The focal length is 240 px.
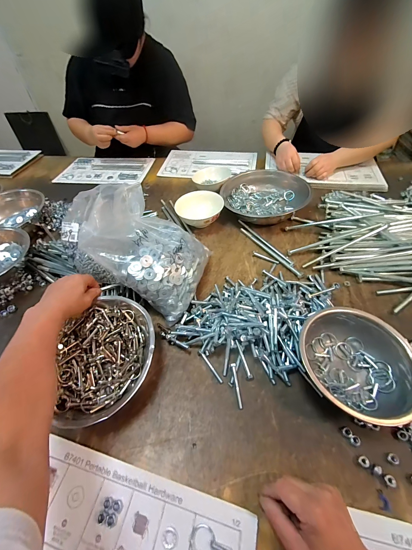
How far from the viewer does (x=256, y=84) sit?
59.98 inches

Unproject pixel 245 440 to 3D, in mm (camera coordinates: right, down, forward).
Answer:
(60, 255, 369)

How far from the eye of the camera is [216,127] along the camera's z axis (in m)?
1.78

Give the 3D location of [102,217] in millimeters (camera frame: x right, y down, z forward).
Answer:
(-194, -107, 432)

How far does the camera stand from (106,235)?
0.43 m

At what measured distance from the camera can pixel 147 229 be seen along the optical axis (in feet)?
1.62

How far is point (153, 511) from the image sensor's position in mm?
314

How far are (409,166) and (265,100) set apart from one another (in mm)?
1050

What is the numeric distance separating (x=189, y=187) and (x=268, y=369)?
697 millimetres

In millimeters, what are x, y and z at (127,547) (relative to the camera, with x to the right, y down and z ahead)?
(-98, 338, 293)

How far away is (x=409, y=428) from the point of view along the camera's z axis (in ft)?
1.20

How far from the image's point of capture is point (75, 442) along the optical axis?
36.9 cm

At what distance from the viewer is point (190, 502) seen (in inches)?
12.52

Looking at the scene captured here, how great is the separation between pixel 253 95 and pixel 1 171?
152.7 cm

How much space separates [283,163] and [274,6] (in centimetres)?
106.7

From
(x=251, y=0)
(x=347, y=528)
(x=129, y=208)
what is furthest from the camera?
(x=251, y=0)

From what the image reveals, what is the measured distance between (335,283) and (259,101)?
1542 millimetres

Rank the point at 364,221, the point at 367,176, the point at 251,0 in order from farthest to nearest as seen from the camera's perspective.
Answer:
the point at 251,0
the point at 367,176
the point at 364,221

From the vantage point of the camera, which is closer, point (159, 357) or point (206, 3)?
point (159, 357)

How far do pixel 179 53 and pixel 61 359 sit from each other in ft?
6.37

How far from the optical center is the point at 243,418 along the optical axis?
1.271 feet

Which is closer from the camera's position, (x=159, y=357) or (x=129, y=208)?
(x=159, y=357)

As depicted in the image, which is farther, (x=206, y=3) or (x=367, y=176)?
(x=206, y=3)
